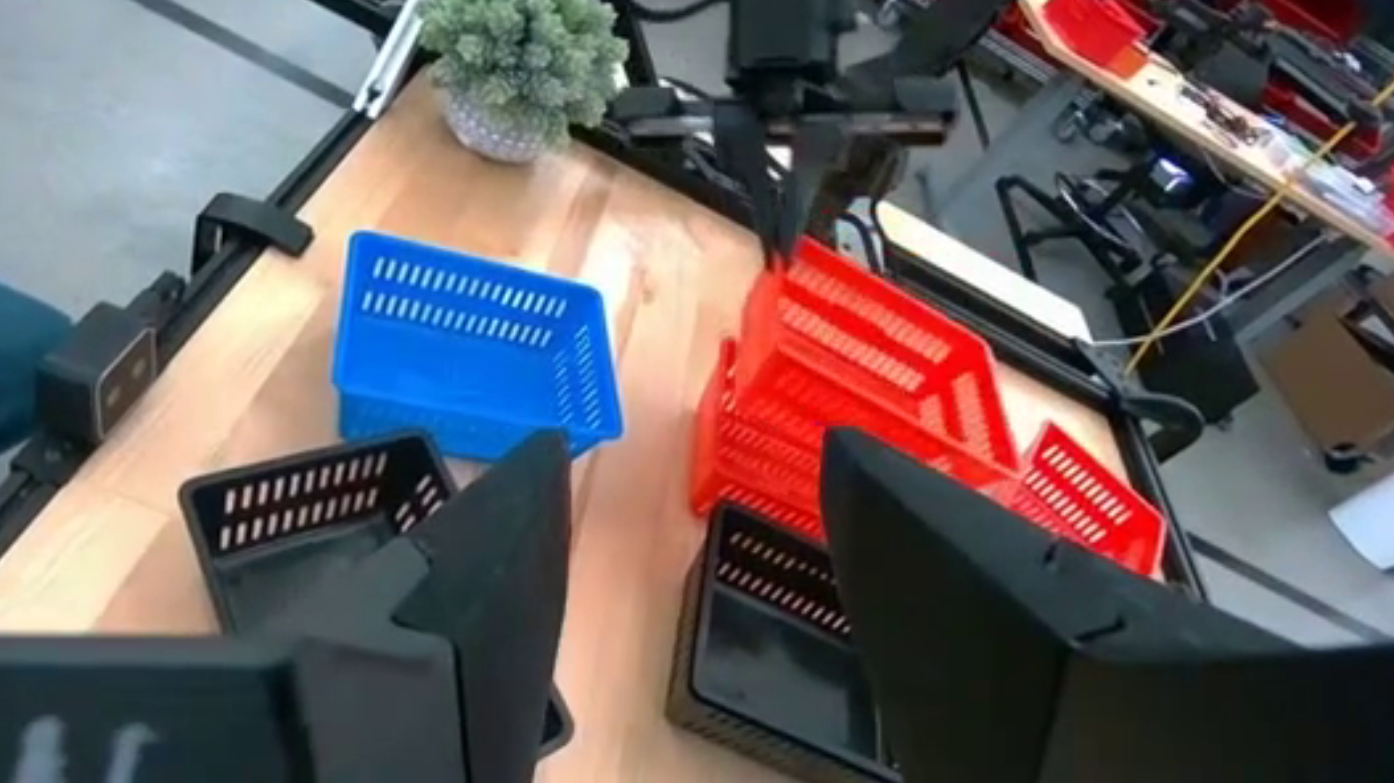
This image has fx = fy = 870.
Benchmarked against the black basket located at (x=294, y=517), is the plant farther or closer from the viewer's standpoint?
farther
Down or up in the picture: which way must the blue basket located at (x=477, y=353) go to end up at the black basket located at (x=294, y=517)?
down
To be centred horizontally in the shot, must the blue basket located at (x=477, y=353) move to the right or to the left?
right
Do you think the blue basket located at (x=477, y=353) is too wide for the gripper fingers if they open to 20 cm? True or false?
False.
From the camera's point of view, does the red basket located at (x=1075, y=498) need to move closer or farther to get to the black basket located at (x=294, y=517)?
closer
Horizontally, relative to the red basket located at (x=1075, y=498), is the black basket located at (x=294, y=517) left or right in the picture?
left
